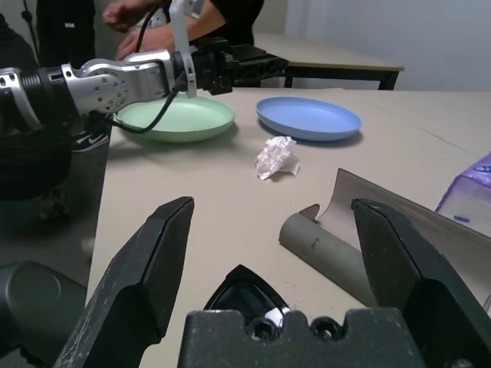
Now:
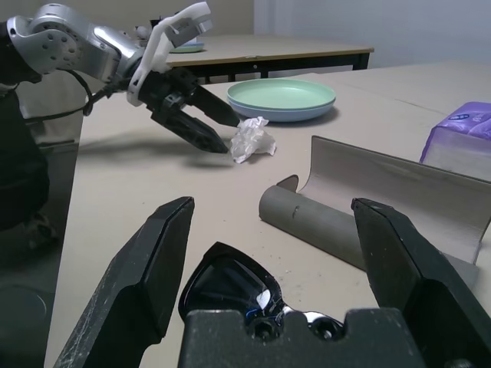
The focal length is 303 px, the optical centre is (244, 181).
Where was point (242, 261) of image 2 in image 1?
[262, 288]
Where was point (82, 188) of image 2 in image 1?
[113, 186]
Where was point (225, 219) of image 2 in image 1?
[247, 238]
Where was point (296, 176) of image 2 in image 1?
[318, 205]
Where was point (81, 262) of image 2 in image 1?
hidden
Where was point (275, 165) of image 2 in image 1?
[297, 186]
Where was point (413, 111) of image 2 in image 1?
[436, 145]
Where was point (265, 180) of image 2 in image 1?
[286, 202]
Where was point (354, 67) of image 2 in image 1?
[381, 85]
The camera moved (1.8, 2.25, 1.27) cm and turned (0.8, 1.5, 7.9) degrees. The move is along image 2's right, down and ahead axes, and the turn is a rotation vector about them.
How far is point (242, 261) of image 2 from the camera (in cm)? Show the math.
Match in image 1: (262, 288)
Lens distortion: small
Without the rotation = (262, 288) rotated by (-0.8, -1.5, -7.9) degrees = (269, 290)
Shift in y = 290 − 261 = 29 px
Pixels from centre = 290 − 181 = 109 px
Depth = (focal length × move down − pixels from centre × move ahead) / shift = (303 × 2.25 − 109 × 1.27) / 29 = (681.75 − 138.43) / 29 = 543.32 / 29 = 18.7 cm
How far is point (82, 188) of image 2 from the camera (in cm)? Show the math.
Match in image 1: (113, 186)
Lens distortion: small
Without the rotation = (113, 186) rotated by (-0.8, -1.5, -7.9) degrees = (106, 209)
Shift in x = 106 − 82 = 24 px
Pixels from centre = 106 − 244 = -138 px
Depth = (focal length × move right − pixels from centre × move ahead) / shift = (303 × 1.8 − (-138) × 1.27) / 24 = (545.4 − (-175.26)) / 24 = 720.66 / 24 = 30.0 cm
